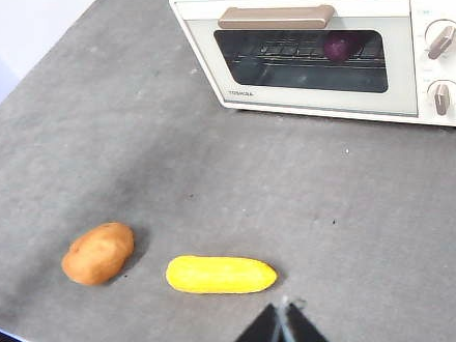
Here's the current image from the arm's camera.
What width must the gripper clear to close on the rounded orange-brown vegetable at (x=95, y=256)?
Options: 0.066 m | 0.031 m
0.066 m
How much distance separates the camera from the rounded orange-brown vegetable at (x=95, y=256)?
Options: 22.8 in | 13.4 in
22.8 in
